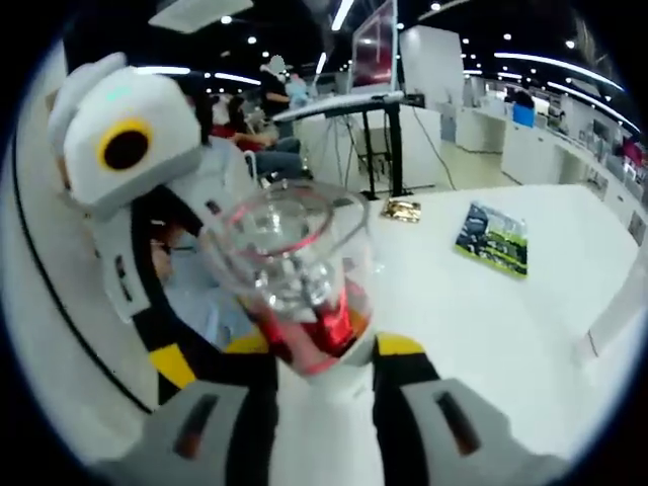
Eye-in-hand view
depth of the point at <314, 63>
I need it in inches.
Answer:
approx. 143.1 inches
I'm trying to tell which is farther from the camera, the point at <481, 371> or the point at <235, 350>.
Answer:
the point at <481, 371>
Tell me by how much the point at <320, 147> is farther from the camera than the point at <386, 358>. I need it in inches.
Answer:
approx. 62.1 inches
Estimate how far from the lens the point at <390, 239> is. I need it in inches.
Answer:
approx. 11.1 inches
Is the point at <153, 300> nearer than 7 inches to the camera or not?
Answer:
yes
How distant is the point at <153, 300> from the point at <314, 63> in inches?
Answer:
approx. 214.8 inches
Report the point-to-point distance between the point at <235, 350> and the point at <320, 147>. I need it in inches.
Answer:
approx. 70.2 inches
